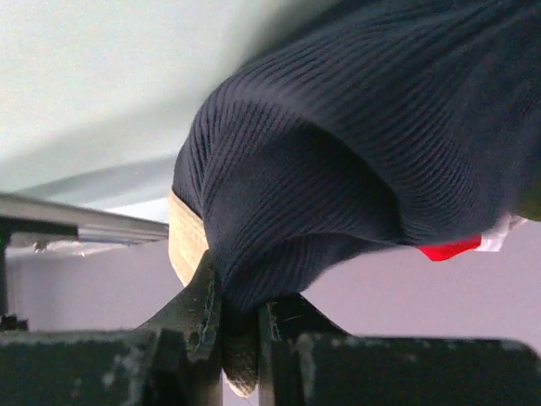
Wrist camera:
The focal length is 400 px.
<question>Find the depth of the surface at 330,53.
A: 6.6 cm
B: 10.4 cm
C: 25.8 cm
D: 16.4 cm</question>
<answer>B: 10.4 cm</answer>
<question>What's the depth to the surface at 508,178?
A: 7.1 cm
B: 3.6 cm
C: 14.3 cm</question>
<answer>C: 14.3 cm</answer>
<question>How much distance separates the camera from the surface at 529,114?
A: 20.0 cm
B: 13.3 cm
C: 8.9 cm</question>
<answer>B: 13.3 cm</answer>
<question>Find the depth of the surface at 441,325.
A: 6.4 cm
B: 12.6 cm
C: 49.1 cm
D: 24.9 cm</question>
<answer>C: 49.1 cm</answer>
<question>What's the depth of the surface at 2,198 in this frame?
A: 23.7 cm
B: 42.9 cm</question>
<answer>A: 23.7 cm</answer>
<question>What's the distance to the surface at 240,34 from the camera position?
A: 11.9 cm
B: 7.6 cm
C: 4.8 cm</question>
<answer>A: 11.9 cm</answer>
